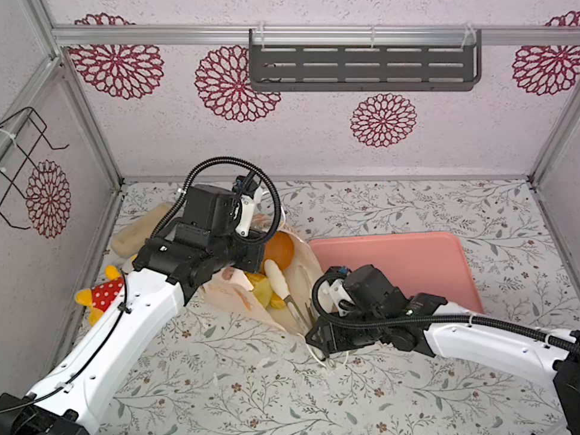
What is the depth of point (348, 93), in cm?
109.8
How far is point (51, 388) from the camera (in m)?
0.43
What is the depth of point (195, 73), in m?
1.04
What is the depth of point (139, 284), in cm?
51.9
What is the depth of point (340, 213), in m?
1.17
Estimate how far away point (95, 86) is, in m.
1.06
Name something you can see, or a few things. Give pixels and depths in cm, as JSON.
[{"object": "white paper bag", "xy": [306, 274], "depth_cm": 95.9}, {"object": "yellow fake croissant", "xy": [260, 286], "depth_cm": 88.1}, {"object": "round orange fake bun", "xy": [279, 248], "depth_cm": 93.2}, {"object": "pink plastic tray", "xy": [440, 267], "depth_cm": 105.9}]
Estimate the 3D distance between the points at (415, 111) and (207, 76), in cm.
51.9
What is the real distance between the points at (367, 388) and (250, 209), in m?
0.44
